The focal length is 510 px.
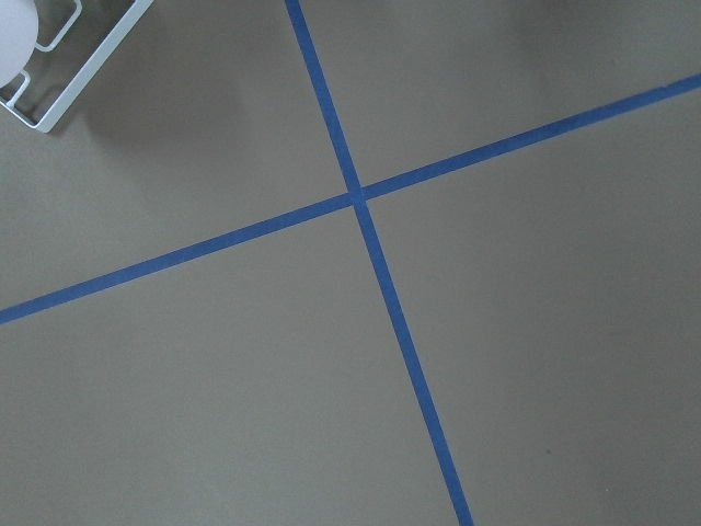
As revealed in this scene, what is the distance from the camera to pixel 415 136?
14.64 inches

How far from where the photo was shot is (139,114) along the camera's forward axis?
37.8 cm

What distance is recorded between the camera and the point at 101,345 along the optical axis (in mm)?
381

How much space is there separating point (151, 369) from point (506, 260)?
0.274m

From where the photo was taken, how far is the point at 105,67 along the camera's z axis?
1.241 ft

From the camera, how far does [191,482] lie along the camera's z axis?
0.380 metres

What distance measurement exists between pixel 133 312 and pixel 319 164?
17.7 cm

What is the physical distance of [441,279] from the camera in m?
0.373

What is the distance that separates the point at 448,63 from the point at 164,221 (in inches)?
9.40

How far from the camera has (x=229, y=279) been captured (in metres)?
0.377

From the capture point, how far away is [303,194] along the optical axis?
0.375m

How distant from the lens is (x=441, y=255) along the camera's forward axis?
37.2 centimetres

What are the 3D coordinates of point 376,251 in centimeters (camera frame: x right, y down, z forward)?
(1.8, -1.1, 37.4)

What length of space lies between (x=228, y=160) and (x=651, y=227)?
0.311 m

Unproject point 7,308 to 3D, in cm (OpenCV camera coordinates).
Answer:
(-25.9, 3.2, 38.3)

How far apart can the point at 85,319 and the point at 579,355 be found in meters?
0.365

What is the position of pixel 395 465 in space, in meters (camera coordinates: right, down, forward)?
(0.033, 0.146, 0.375)

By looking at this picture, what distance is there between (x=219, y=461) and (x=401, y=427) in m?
0.138
